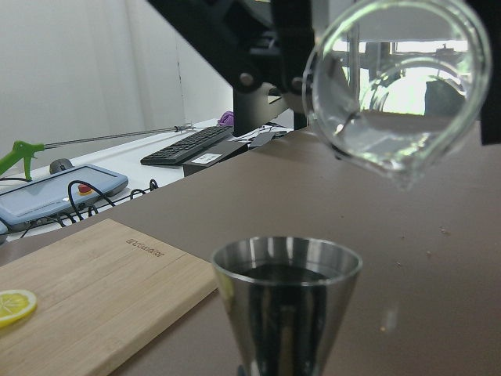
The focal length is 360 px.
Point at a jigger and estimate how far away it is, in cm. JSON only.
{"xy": [286, 287], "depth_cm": 9.3}
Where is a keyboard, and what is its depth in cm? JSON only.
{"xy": [176, 153], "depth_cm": 118.2}
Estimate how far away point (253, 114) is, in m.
0.970
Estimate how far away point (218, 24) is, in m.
0.148
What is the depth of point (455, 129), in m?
0.099
